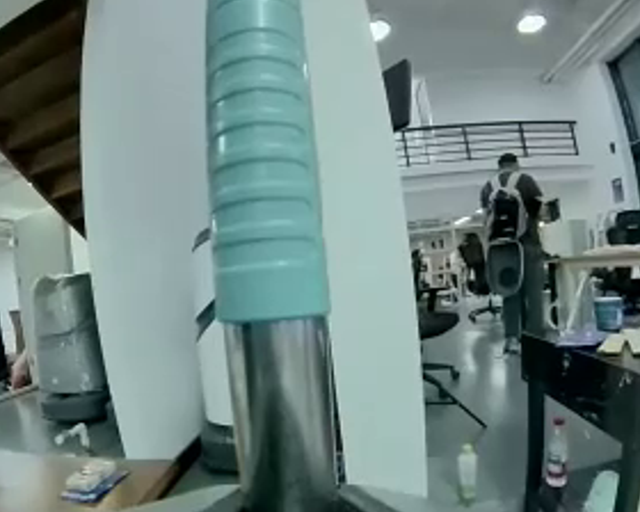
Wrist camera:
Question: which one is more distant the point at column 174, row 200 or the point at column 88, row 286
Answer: point at column 88, row 286

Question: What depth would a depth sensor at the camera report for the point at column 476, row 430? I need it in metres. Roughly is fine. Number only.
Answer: 1.4

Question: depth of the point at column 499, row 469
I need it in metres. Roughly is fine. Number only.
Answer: 1.1

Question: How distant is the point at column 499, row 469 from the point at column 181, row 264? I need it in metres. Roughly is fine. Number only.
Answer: 1.6

